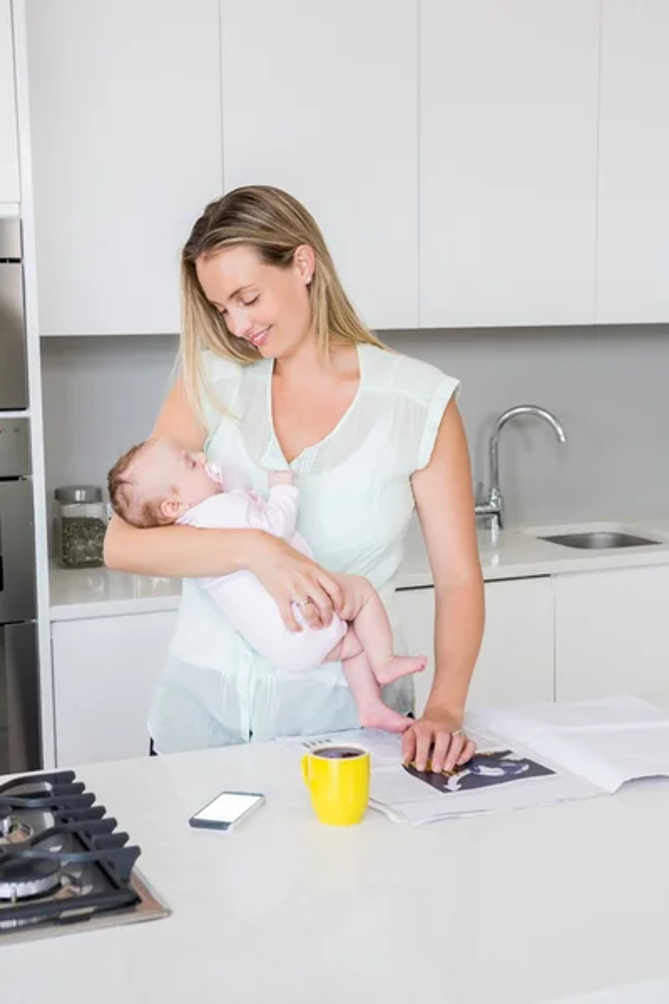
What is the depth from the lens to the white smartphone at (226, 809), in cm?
155.4
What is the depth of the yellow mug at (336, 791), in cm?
152.1
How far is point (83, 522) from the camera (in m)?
3.375
